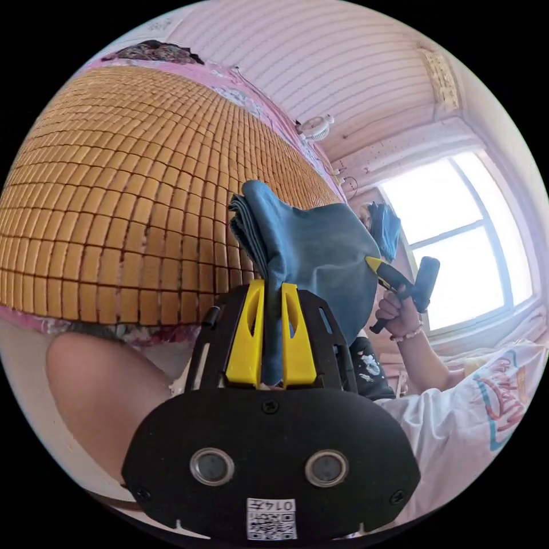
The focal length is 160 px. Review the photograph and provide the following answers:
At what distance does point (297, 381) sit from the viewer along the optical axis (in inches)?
2.33

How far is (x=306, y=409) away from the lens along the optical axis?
4.4 cm

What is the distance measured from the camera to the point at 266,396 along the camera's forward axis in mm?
48
